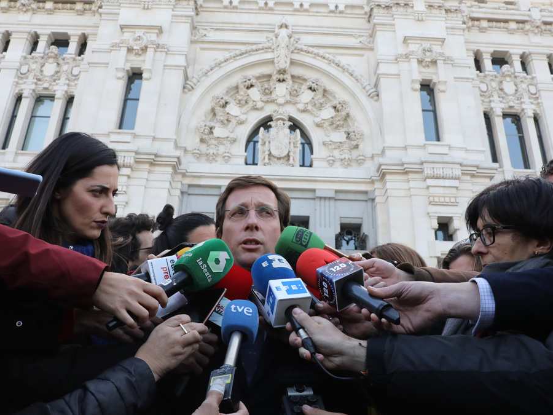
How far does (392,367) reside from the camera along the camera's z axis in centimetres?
175

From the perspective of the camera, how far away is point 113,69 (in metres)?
13.5

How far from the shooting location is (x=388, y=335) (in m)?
1.86

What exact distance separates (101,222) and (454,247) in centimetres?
356

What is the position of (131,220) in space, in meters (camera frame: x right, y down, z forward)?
(-1.83, 0.16, 5.43)

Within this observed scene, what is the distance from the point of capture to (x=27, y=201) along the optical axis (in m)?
2.71

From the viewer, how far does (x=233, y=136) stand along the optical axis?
1369cm

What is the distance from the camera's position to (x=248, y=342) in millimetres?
1981

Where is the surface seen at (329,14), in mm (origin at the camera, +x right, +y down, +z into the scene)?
(1827, -6652, 14980)

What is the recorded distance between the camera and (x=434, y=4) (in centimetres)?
1451

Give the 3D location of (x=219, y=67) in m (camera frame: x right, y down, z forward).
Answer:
(-1.86, -4.57, 14.10)

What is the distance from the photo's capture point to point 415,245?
11.7m

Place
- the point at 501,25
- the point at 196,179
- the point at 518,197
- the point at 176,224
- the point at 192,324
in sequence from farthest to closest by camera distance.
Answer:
the point at 501,25 > the point at 196,179 > the point at 176,224 > the point at 518,197 > the point at 192,324

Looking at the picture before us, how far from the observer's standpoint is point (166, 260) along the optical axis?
7.63 ft

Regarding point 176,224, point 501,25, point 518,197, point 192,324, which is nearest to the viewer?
point 192,324

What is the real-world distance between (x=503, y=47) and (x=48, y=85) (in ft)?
52.4

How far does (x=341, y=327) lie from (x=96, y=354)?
120cm

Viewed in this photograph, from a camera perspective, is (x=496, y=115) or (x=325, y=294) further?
(x=496, y=115)

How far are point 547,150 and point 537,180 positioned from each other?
14172 mm

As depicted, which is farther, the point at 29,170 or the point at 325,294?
the point at 29,170

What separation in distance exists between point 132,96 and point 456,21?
438 inches

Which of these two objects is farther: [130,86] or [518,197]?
[130,86]

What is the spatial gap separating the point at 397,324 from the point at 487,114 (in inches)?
606
